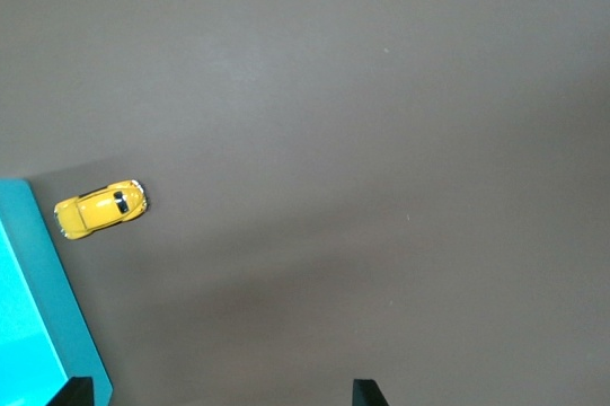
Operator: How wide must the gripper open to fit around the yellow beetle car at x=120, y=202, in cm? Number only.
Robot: 4.4
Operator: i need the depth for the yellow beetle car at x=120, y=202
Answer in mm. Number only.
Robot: 499
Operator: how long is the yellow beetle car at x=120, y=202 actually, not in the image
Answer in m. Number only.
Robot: 0.107
